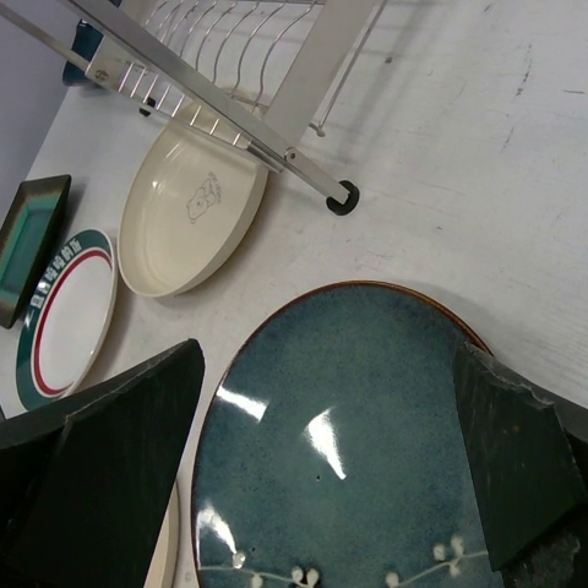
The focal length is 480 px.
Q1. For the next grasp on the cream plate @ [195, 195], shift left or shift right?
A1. Left

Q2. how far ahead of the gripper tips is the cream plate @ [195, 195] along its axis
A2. 273 millimeters

